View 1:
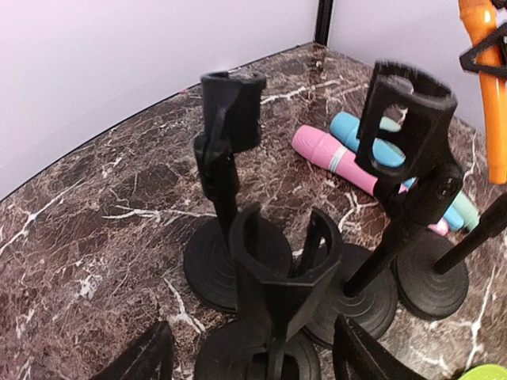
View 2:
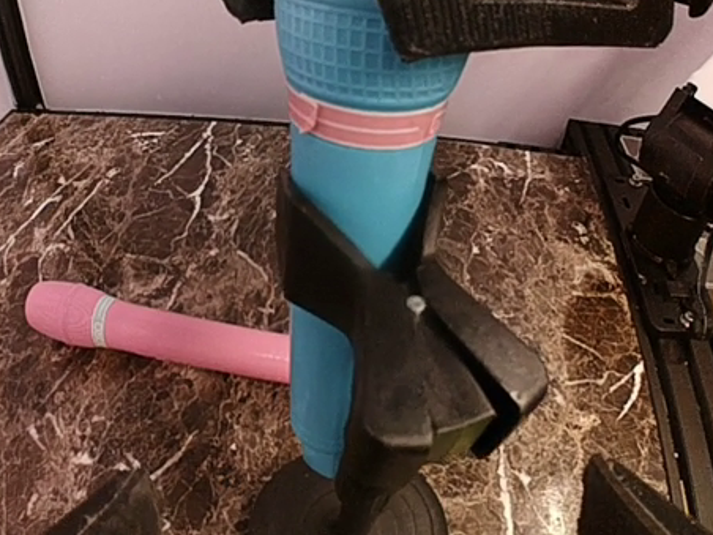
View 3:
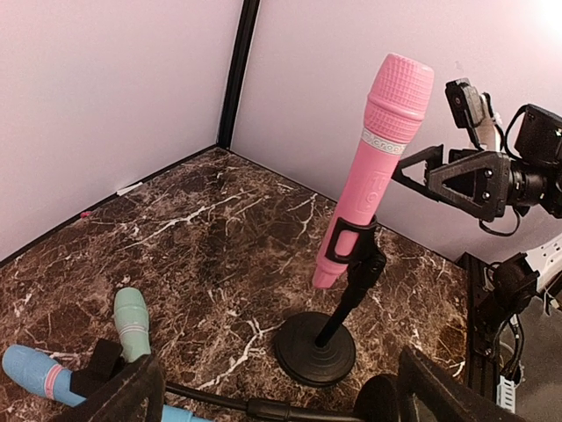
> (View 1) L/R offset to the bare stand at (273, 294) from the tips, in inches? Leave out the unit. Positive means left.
-0.2
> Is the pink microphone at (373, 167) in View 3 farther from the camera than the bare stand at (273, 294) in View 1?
yes
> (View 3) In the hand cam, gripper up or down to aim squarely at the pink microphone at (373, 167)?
up
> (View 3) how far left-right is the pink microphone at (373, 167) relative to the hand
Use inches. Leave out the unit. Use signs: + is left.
-2.8
